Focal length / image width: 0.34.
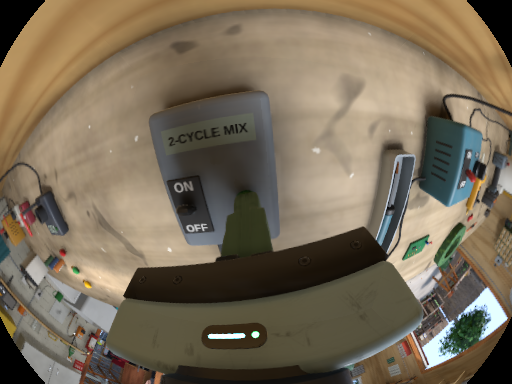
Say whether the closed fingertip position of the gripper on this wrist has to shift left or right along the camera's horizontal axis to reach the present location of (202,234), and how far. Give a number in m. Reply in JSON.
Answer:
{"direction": "left", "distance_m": 0.050}

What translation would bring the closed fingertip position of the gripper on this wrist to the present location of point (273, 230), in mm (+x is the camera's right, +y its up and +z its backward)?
(25, -30, -22)

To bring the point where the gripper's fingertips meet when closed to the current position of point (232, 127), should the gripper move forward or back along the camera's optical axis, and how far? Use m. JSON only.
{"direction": "back", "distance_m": 0.024}

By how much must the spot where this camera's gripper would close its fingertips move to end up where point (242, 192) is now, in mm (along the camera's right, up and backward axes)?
(-5, 9, 2)

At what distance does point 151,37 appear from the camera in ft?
0.383

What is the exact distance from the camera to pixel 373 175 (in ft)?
0.674

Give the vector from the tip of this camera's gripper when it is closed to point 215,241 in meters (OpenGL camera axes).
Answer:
(-0.037, -0.044, -0.026)

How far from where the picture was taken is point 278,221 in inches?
6.82

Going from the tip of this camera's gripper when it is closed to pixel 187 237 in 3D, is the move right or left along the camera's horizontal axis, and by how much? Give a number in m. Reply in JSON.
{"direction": "left", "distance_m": 0.069}

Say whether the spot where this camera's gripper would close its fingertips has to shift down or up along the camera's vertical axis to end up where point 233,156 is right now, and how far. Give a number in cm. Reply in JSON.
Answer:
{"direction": "up", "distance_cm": 3.9}

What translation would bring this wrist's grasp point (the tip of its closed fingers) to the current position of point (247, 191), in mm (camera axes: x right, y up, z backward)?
(-1, 10, 2)

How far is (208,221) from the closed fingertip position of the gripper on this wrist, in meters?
0.046

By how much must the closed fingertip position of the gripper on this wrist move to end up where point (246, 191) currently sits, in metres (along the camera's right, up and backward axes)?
(-0.002, 0.010, 0.002)

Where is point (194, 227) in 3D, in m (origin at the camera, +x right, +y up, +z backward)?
(-0.063, -0.036, -0.166)

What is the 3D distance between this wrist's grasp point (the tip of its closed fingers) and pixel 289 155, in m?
0.079

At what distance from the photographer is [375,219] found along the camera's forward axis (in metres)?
0.223

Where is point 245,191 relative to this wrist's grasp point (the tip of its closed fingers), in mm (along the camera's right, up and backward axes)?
(-2, 10, 2)
